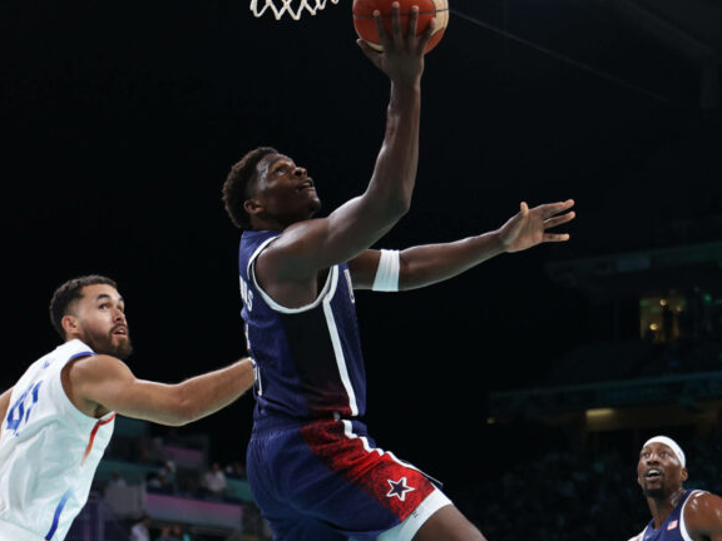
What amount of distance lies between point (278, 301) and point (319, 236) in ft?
1.07

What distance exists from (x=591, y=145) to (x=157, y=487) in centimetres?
1635

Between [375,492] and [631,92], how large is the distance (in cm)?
3053

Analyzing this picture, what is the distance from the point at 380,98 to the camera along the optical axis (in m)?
22.5

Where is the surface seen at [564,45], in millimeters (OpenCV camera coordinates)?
(4566, -5049, 28054)

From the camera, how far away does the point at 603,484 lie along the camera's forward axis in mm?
28711

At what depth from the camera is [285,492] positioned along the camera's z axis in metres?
4.30

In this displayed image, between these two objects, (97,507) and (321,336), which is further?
(97,507)

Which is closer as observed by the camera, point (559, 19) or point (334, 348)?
point (334, 348)

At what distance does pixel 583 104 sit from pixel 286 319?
1115 inches

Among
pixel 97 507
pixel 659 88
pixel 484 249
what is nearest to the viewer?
pixel 484 249

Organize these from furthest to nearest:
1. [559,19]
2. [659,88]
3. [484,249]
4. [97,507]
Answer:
[659,88], [559,19], [97,507], [484,249]

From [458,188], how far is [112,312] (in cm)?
2223

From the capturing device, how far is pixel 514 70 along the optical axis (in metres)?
26.7

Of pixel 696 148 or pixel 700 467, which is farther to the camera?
pixel 696 148

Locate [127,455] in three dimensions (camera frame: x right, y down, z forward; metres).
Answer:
(-5.14, 4.07, 27.14)

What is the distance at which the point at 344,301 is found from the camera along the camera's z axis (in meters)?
4.42

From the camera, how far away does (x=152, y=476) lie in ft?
85.5

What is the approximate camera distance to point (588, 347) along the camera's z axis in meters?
35.5

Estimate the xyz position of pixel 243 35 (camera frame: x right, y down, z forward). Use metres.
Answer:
(-1.89, -3.80, 20.01)

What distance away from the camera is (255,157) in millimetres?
4654

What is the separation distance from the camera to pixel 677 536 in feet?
26.6

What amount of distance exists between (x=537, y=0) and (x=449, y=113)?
284cm
